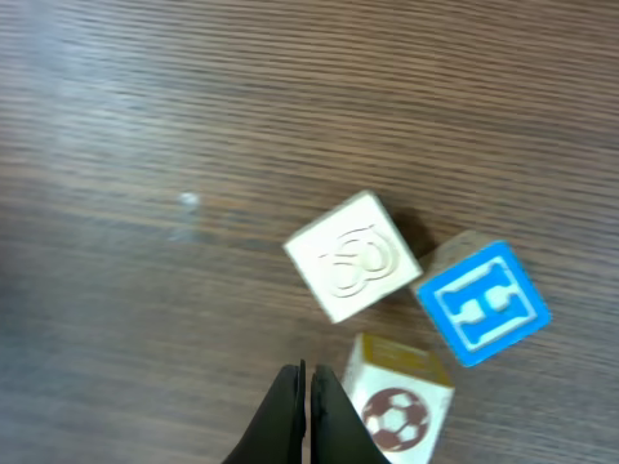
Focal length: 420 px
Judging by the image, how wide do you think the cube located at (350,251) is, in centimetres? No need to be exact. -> Something like 3 cm.
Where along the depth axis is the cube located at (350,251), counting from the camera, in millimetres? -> 125 mm.
